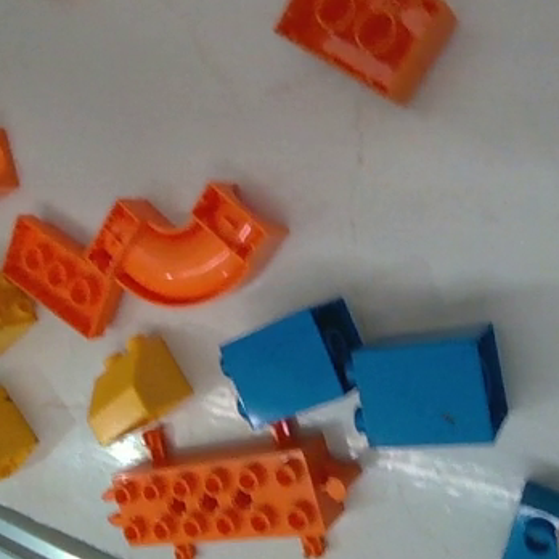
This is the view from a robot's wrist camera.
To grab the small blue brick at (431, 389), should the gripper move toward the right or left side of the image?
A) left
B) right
B) right

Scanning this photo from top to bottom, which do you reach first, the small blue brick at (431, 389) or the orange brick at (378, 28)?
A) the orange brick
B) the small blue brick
A) the orange brick

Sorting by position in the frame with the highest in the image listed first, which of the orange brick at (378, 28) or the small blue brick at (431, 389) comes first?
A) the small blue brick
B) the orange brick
B) the orange brick

